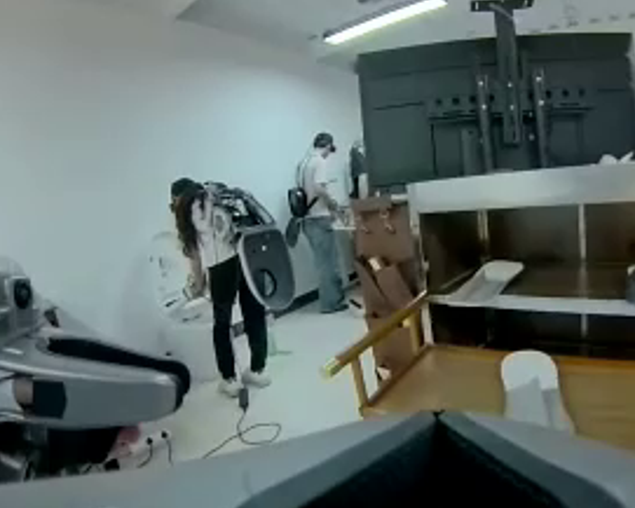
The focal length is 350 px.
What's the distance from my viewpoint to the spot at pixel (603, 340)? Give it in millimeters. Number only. 905
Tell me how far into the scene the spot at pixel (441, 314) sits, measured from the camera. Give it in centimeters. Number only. 96.9
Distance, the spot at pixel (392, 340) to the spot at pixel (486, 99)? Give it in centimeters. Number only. 91.0
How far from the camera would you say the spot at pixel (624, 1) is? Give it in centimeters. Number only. 216.1
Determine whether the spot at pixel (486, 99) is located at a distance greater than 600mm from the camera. yes
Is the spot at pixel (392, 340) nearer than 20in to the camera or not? no
